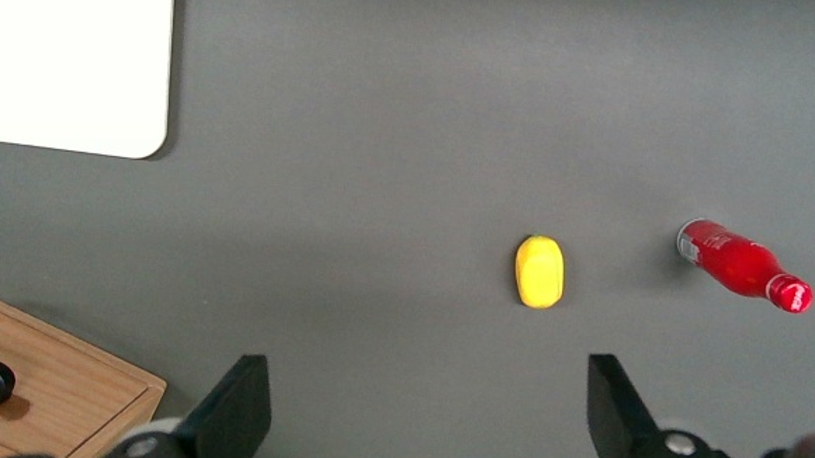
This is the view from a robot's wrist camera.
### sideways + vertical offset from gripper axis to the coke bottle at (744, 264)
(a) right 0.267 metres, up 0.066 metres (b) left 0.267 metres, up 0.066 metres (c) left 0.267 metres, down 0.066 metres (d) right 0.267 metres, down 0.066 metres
(d) right 0.267 metres, down 0.066 metres

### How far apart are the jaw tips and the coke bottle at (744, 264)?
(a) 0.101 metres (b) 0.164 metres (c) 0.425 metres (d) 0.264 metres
(c) 0.425 metres

